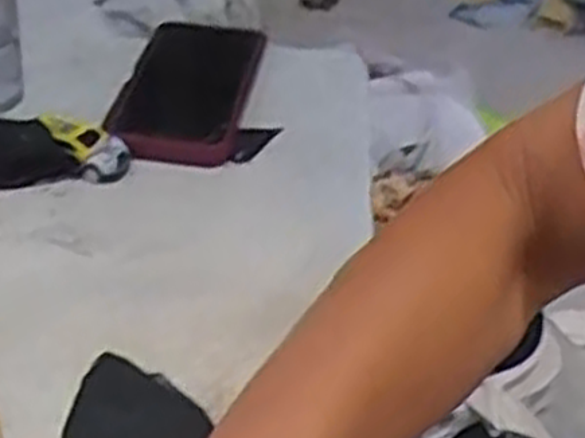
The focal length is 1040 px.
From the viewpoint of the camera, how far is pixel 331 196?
0.59m

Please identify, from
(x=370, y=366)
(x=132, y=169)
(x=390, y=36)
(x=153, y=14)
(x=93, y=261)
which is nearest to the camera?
(x=370, y=366)

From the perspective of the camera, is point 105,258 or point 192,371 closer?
point 192,371

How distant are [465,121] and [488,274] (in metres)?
1.04

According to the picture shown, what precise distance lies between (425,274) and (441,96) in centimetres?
105.7

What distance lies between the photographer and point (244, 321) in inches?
20.01

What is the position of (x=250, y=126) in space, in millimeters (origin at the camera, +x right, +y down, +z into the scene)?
(-26, -57, 646)

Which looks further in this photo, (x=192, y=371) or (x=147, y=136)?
(x=147, y=136)

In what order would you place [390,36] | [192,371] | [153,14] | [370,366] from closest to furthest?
[370,366] < [192,371] < [153,14] < [390,36]

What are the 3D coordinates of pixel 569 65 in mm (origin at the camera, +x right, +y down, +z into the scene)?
(462, -257, 1765)

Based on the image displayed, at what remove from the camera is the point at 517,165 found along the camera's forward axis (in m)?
0.37

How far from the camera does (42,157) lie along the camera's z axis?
1.906ft

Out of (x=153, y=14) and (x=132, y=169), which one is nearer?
(x=132, y=169)

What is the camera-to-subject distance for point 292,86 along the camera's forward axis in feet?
2.28

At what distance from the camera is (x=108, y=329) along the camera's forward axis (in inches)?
19.25

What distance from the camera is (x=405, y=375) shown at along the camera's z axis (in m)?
0.33

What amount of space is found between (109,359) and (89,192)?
0.15 metres

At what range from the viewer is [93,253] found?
529 millimetres

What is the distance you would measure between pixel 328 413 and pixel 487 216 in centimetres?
9.8

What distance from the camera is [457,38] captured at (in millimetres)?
1766

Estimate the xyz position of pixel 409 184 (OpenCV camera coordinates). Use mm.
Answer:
(146, -43, 1310)

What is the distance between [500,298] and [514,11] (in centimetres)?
149.0

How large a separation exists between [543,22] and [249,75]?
120.4 cm
